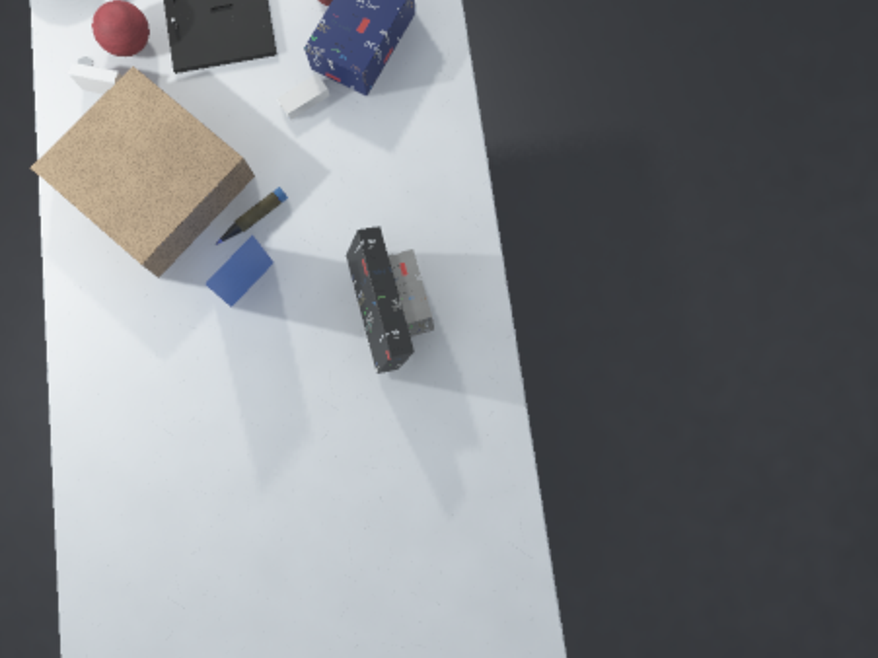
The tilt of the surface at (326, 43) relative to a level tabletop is 1 degree.
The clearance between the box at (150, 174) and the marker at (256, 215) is 0.9 inches.
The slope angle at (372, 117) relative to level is 0 degrees.
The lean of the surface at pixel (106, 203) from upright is 90 degrees.
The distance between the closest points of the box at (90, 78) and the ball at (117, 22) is 1.0 inches.
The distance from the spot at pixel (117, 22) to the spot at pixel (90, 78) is 3.0 inches.
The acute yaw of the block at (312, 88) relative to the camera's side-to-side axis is 34 degrees.
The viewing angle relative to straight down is 12 degrees.
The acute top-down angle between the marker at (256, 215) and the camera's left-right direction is 39 degrees.
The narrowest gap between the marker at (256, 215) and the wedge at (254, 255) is 0.7 inches.
